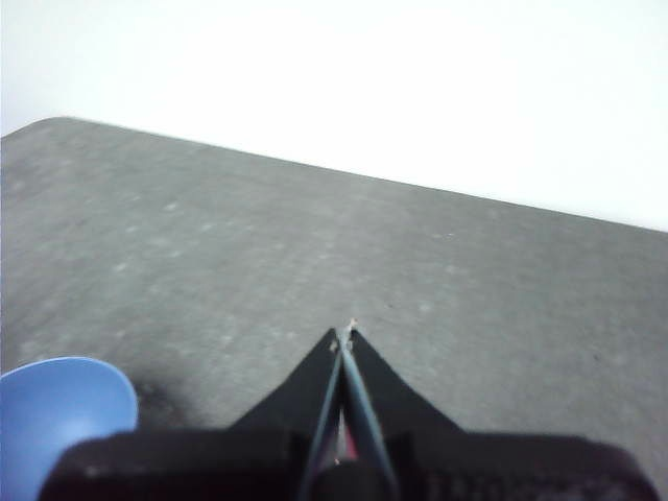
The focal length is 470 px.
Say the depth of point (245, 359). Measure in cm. 50.0 cm.
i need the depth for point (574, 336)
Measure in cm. 53.7 cm.
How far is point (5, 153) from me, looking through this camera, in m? 0.846 m.
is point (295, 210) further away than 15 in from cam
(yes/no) Yes.
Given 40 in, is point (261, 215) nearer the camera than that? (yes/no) Yes.
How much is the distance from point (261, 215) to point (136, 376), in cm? 30.9 cm.
